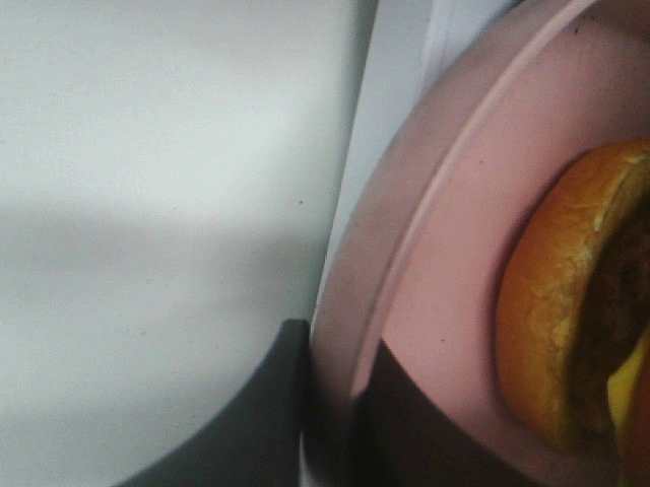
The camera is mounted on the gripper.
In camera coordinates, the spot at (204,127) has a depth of 16.8 centimetres.
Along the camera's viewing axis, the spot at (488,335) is 14.3 centimetres out.
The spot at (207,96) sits 16.8 centimetres from the camera.
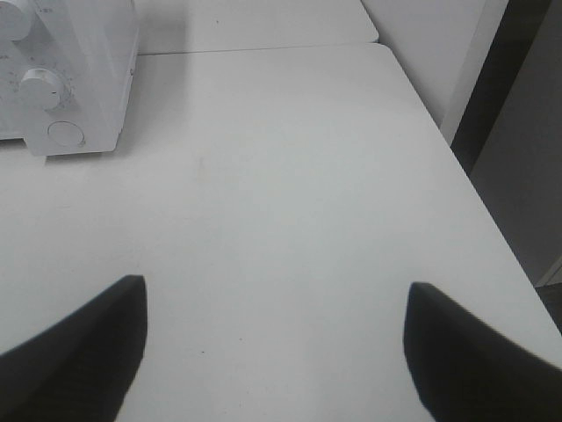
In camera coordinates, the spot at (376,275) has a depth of 41.8 centimetres.
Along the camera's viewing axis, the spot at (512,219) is 122.4 centimetres out.
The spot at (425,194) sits 49.1 centimetres from the camera.
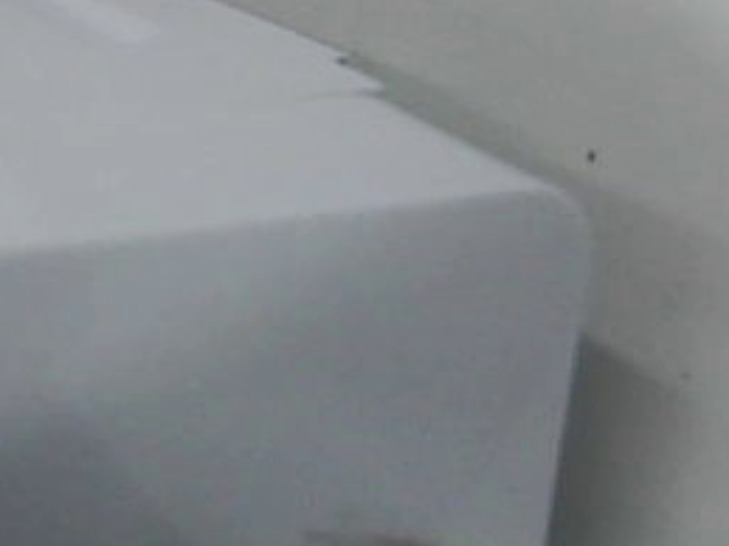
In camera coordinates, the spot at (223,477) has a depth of 10.7 centimetres.
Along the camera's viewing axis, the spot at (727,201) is 13.3 centimetres out.
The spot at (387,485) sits 11.5 centimetres from the camera.
